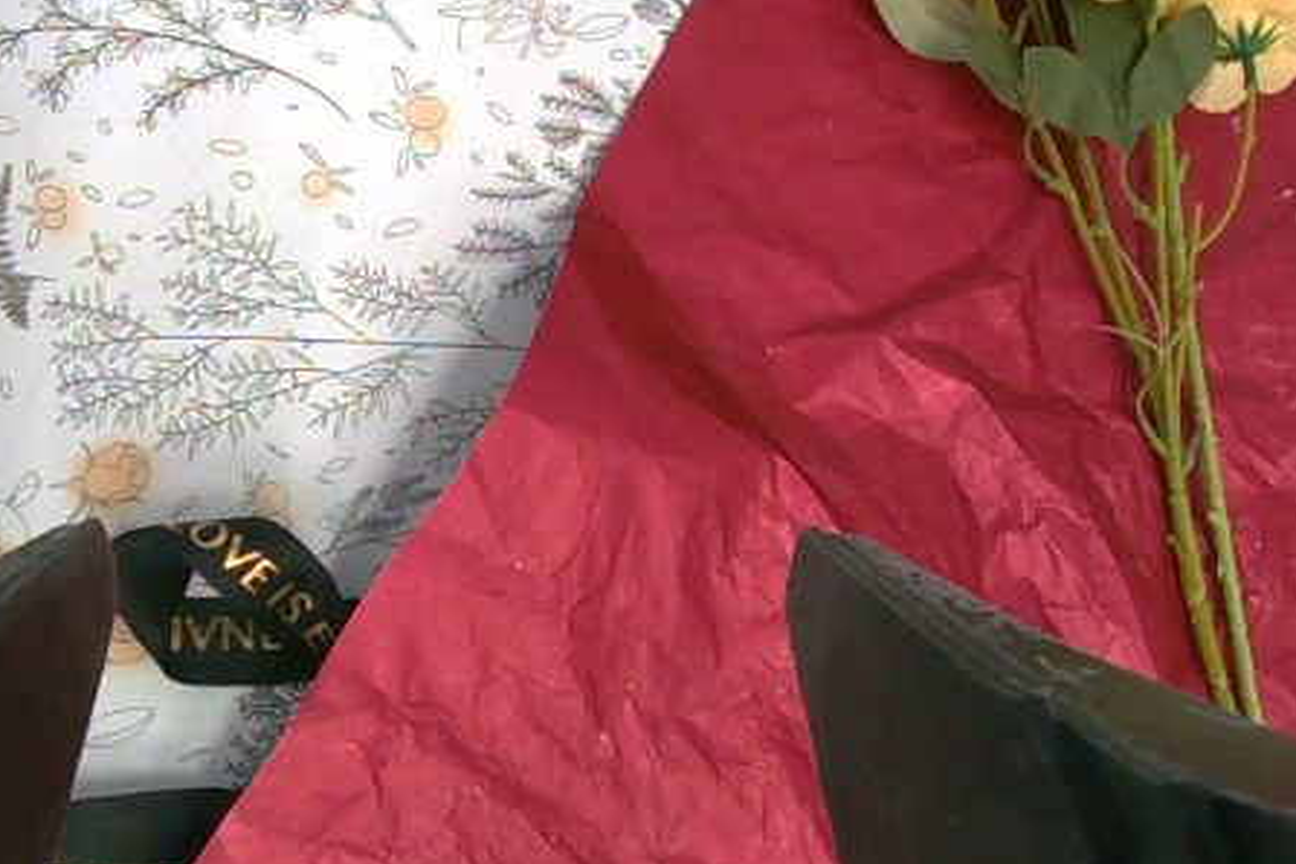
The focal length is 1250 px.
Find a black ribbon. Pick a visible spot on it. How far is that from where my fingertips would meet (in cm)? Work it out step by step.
Where the fingertips would meet: pixel (448, 561), depth ≈ 14.9 cm
Black ribbon: pixel (242, 636), depth ≈ 33.7 cm
Forward = object depth - fingertip depth = 33.7 - 14.9 = 18.8 cm
Right of the fingertips ≈ -5.9 cm
Down from the fingertips ≈ 4.4 cm
Distance = sqrt(forward^2 + right^2 + down^2) = sqrt(18.8^2 + (-5.9)^2 + 4.4^2) = 20.2 cm
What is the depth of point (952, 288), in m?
0.415
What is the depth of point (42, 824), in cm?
12.6
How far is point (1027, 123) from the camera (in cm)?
43.1
